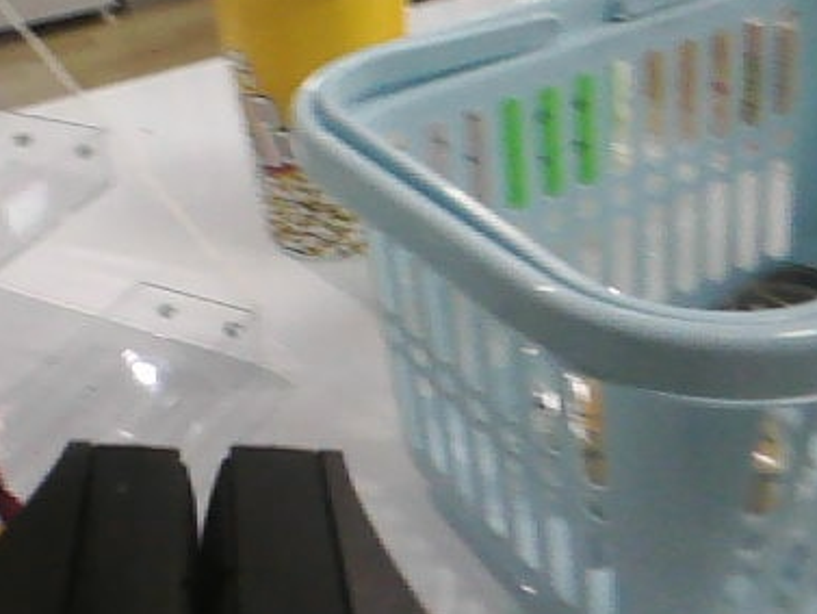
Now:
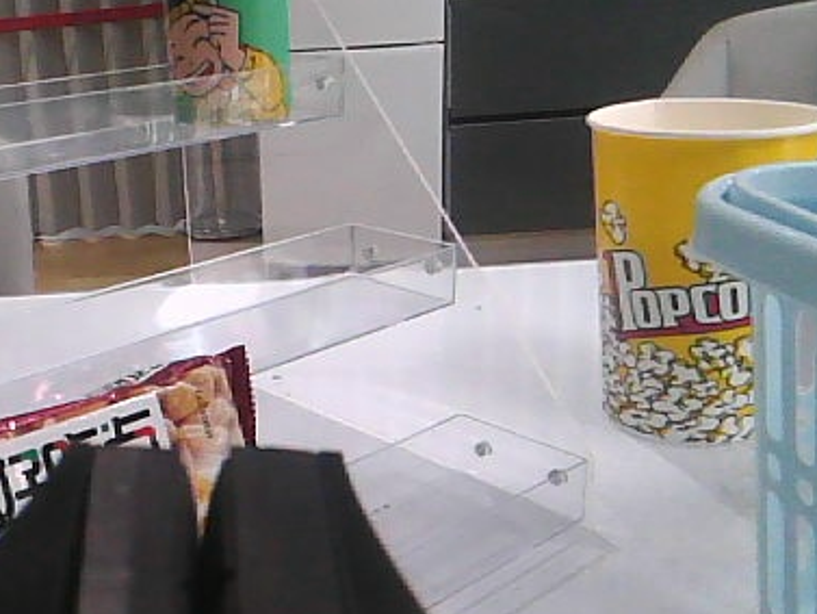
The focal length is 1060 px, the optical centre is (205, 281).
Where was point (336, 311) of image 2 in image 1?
[2, 228]
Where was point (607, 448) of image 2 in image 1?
[274, 279]
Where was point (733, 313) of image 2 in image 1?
hidden
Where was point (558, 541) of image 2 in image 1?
[240, 387]
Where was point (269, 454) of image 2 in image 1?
on the gripper
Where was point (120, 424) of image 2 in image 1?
out of view
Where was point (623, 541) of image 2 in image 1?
[293, 374]
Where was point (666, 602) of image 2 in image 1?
[332, 429]
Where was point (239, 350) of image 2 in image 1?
out of view
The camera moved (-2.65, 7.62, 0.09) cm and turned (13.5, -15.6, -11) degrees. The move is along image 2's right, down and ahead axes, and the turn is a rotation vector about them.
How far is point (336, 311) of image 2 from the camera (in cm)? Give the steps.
In image 1: (2, 228)
Lens distortion: small
With the camera's turn undone = (2, 228) rotated by (-13.5, 15.6, 11) degrees = (282, 469)
Disparity in y = 469 - 311 = 158 px
Pixels from centre = 469 - 281 = 188 px
Depth = (focal length * move down - pixels from centre * move ahead) / disparity = (1060 * 7.62 - 188 * 0.09) / 158 = (8077.2 - 16.92) / 158 = 8060.28 / 158 = 51.0 cm
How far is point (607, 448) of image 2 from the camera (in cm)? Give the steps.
In image 1: (274, 279)
Lens distortion: small
With the camera's turn undone = (274, 279) rotated by (-13.5, 15.6, 11) degrees = (557, 585)
Disparity in y = 585 - 448 = 137 px
Pixels from centre = 585 - 281 = 304 px
Depth = (focal length * move down - pixels from centre * move ahead) / disparity = (1060 * 7.62 - 304 * 0.09) / 137 = (8077.2 - 27.36) / 137 = 8049.84 / 137 = 58.8 cm
